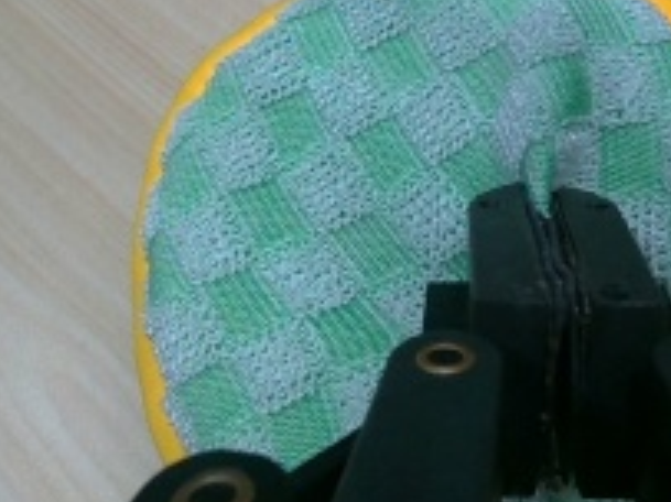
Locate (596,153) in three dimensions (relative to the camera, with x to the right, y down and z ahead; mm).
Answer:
(44, -16, 116)

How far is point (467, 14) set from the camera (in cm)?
13.0

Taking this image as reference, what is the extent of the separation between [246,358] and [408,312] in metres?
0.029

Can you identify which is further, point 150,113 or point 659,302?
point 150,113

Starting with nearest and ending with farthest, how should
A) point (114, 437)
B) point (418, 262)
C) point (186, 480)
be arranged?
point (186, 480) < point (418, 262) < point (114, 437)

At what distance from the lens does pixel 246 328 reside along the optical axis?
0.128 metres

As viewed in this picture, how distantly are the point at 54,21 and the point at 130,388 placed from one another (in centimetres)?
13.2

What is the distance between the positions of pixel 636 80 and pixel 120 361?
0.505 feet

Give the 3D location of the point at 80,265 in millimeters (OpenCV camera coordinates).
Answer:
(-70, 4, 223)

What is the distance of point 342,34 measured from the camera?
0.460 feet

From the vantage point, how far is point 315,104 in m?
0.138

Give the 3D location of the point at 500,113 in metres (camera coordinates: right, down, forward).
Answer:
(0.028, -0.023, 0.119)

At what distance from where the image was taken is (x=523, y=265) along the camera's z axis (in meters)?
0.083

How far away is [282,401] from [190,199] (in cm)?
4.5

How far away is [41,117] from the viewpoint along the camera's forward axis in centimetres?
24.5

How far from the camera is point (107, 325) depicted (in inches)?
8.43

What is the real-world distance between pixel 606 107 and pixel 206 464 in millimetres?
88

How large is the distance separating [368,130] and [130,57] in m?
0.144

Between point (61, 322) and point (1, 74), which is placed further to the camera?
point (1, 74)

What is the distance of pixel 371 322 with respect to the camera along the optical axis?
0.119 m

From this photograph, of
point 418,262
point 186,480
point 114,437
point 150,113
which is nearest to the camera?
point 186,480

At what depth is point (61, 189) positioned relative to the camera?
234mm

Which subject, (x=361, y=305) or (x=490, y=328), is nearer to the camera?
(x=490, y=328)
